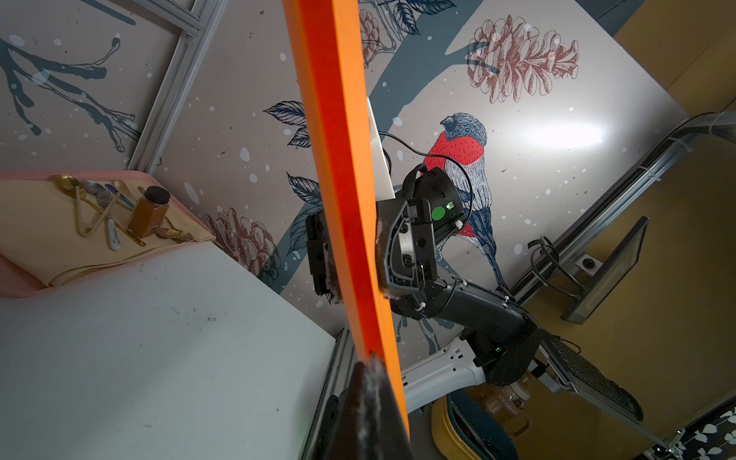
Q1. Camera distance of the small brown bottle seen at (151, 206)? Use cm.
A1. 55.0 centimetres

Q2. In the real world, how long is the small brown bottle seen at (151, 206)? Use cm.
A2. 11.7 centimetres

